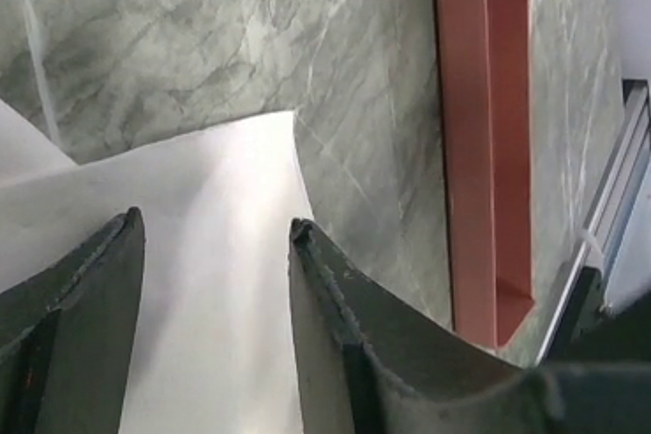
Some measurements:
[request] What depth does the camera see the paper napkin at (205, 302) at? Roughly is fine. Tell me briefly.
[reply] Roughly 171 millimetres from the viewpoint.
